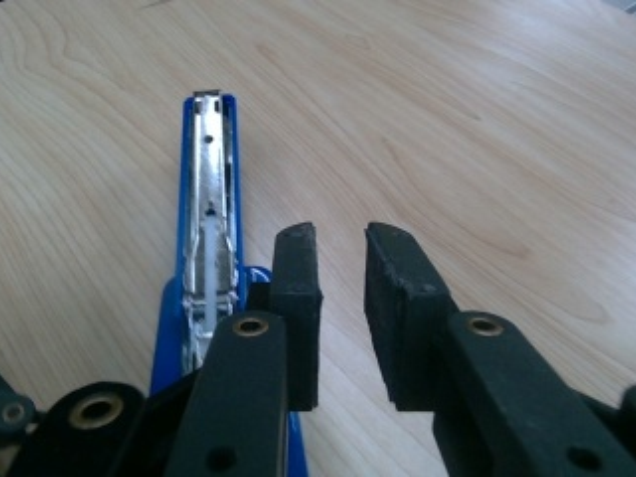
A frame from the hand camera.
how about the surface at [317, 205], is it farther than 50 centimetres from the camera
True or false?
False.

What's the depth of the surface at [338, 40] in this frame? A rough figure will do.
30 centimetres.

What's the distance to the surface at [344, 438] from the camera position? A rough figure will do.
16 centimetres.

Need depth of the surface at [533, 253] from the camera. A rough figure will do.
21 centimetres.

Estimate the distance that separates the surface at [344, 438] and the surface at [253, 179]. A rough figure will do.
13 centimetres.

Check whether the distance from the camera to the surface at [513, 50] is below 60 centimetres. True or false?
True.

